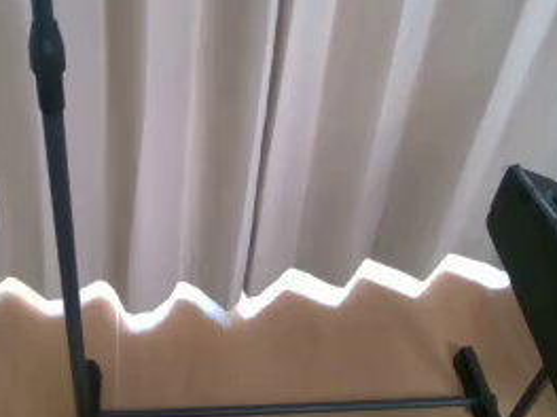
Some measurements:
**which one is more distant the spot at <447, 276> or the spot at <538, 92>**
The spot at <447, 276>

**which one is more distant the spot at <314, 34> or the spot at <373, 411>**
The spot at <373, 411>

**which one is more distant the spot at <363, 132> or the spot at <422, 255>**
The spot at <422, 255>

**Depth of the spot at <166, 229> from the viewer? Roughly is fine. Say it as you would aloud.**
One hundred thirty-two centimetres

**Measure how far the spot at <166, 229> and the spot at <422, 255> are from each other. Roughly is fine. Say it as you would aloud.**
Fifty-five centimetres

